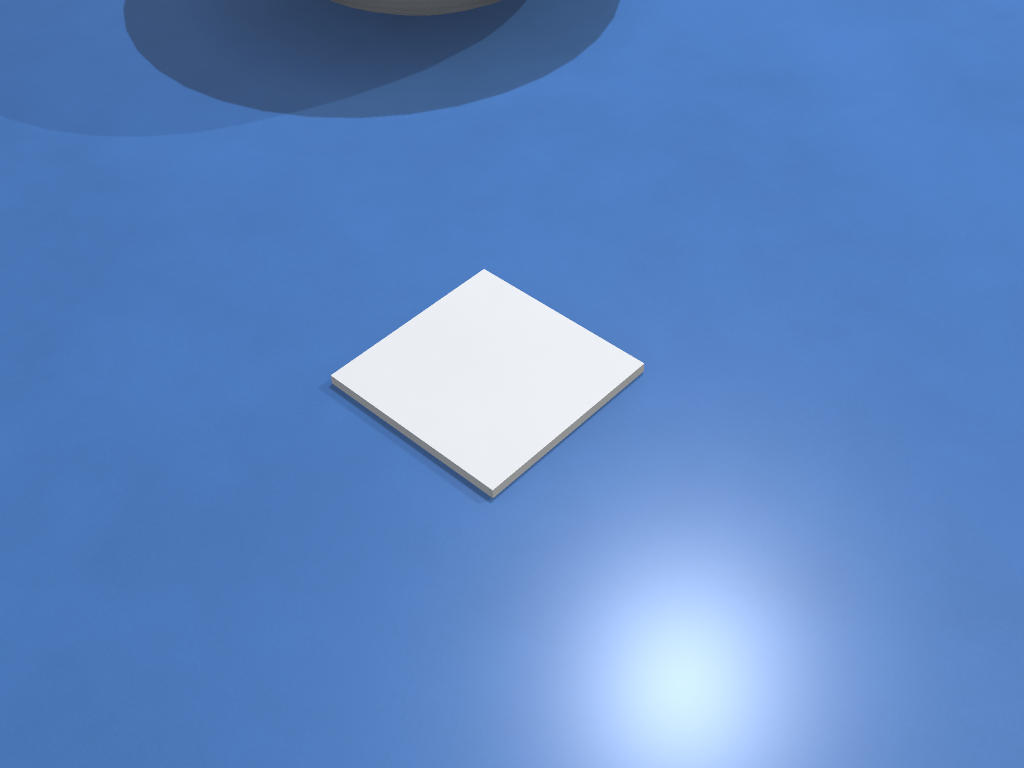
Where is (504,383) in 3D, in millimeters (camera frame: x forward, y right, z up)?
(321, -2, 0)

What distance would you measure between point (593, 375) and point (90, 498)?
0.133 meters

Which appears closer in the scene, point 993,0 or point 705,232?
point 705,232

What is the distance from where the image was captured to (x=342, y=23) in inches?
18.38

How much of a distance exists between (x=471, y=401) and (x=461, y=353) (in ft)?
0.061

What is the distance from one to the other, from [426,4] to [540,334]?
0.167 meters

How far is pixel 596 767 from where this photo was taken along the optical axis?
0.247 metres

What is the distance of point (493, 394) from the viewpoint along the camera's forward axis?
1.045 ft

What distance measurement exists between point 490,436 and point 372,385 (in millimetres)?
37

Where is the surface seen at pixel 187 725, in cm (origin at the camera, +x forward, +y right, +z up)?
(25.5, -6.9, -7.3)

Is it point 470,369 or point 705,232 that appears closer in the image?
point 470,369

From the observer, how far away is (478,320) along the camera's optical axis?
339mm

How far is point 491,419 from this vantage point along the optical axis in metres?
0.312

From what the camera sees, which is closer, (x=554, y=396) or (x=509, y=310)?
(x=554, y=396)

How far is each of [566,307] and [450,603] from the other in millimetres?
107

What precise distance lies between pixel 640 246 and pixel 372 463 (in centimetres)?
11.5

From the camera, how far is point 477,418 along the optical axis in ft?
1.025

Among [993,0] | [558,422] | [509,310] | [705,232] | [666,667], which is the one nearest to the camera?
[666,667]

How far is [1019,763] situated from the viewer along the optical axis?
9.69 inches

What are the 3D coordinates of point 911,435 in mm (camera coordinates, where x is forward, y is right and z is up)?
(311, 104, -13)

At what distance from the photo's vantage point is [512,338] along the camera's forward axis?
334 mm

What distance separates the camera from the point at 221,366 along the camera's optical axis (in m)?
0.332

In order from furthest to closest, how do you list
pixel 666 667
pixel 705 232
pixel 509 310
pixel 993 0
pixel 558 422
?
pixel 993 0, pixel 705 232, pixel 509 310, pixel 558 422, pixel 666 667
